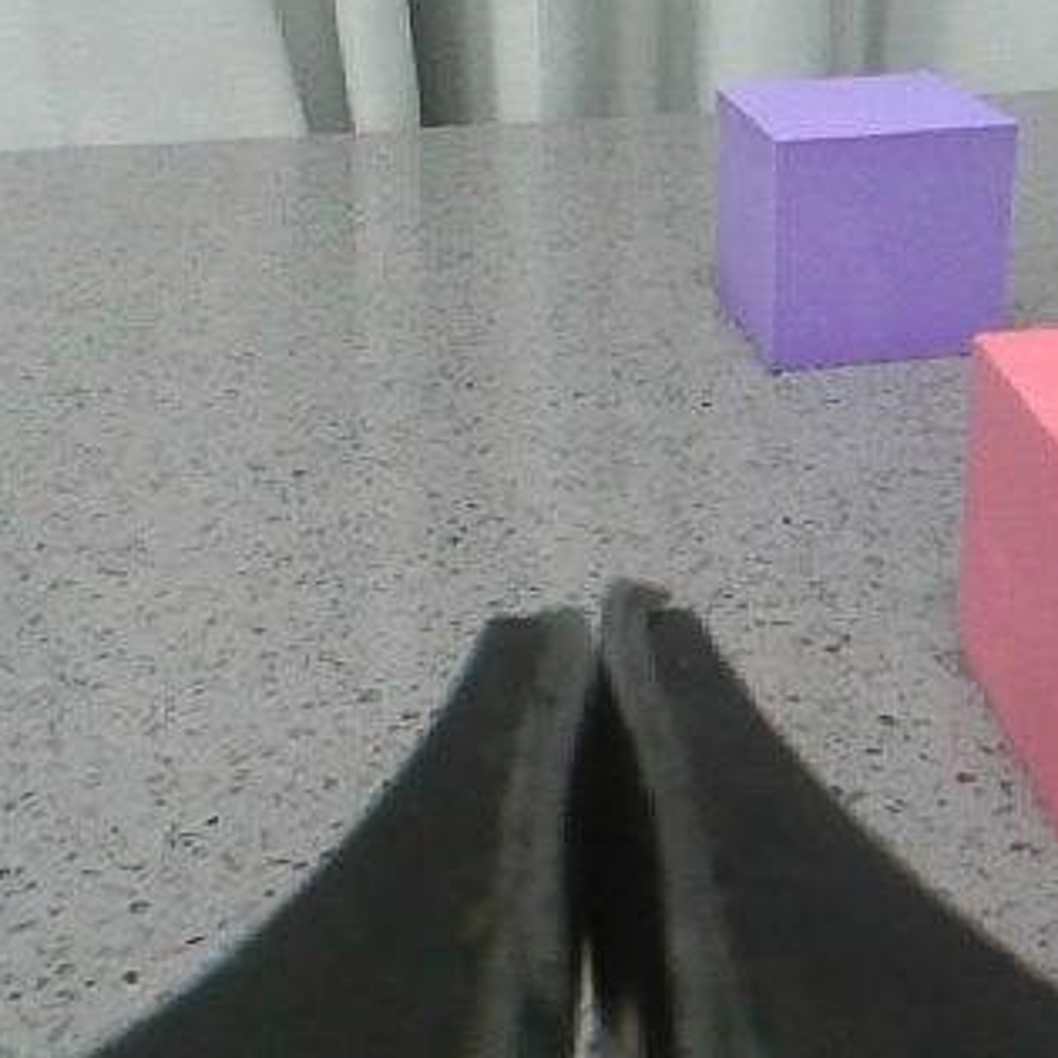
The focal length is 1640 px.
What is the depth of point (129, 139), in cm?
64.0
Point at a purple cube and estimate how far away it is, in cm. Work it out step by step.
Pixel: (864, 186)
Endpoints: (720, 221), (1009, 221)
Size in the image = 1009 - 720 = 289 px
Real size: about 7.6 cm
Depth = focal length * real size / size in the image = 1640 * 7.6 / 289 = 43.1 cm
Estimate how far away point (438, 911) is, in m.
0.076
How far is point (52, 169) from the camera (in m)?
0.606
